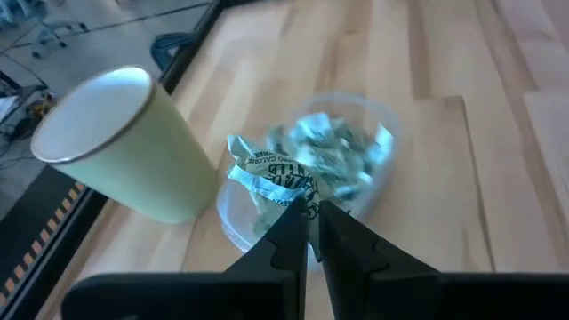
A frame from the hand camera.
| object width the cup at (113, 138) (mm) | 88 |
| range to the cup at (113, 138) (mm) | 177 |
